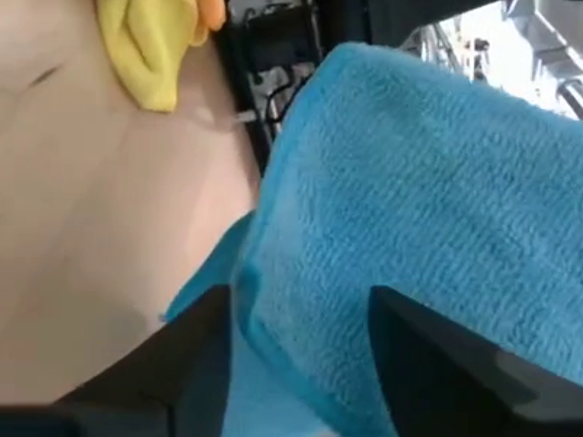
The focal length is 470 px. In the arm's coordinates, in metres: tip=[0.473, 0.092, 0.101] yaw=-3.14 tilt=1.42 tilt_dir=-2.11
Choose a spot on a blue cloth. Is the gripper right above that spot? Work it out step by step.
Blue cloth: pixel (527, 217)
Spot straight below the gripper: (291, 308)
Offset right in the picture ≈ 0.010 m
Offset up in the picture ≈ 0.022 m
Picture right, in the arm's axes = (cos(yaw), sin(yaw)) = (cos(-3.14), sin(-3.14)) = (-1.000, -0.002)
Picture up, in the arm's axes = (-sin(yaw), cos(yaw)) = (0.002, -1.000)
Move = offset right * picture right + offset up * picture up = 0.010 * (-1.000, -0.002) + 0.022 * (0.002, -1.000) = (-0.010, -0.022) m
New position = tip + move = (0.473, 0.092) + (-0.010, -0.022) = (0.463, 0.070) m
Distance to move = sqrt((-0.010)^2 + (-0.022)^2) = 0.024 m
Lined up (within 0.02 m)? 0.024 >= 0.02, so no
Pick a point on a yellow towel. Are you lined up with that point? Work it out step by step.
Yellow towel: pixel (162, 12)
Spot straight below the gripper: (291, 308)
Offset right in the picture ≈ 0.024 m, after correcting for the viewing angle (in raw pixels, the point is left of the landing spot)
Offset up in the picture ≈ 0.214 m
Picture right, in the arm's axes = (cos(yaw), sin(yaw)) = (cos(-3.14), sin(-3.14)) = (-1.000, -0.002)
Picture up, in the arm's axes = (-sin(yaw), cos(yaw)) = (0.002, -1.000)
Move = offset right * picture right + offset up * picture up = 0.024 * (-1.000, -0.002) + 0.214 * (0.002, -1.000) = (-0.024, -0.214) m
New position = tip + move = (0.473, 0.092) + (-0.024, -0.214) = (0.449, -0.122) m
Distance to move = sqrt((-0.024)^2 + (-0.214)^2) = 0.215 m
Lined up (within 0.02 m)? 0.215 >= 0.02, so no
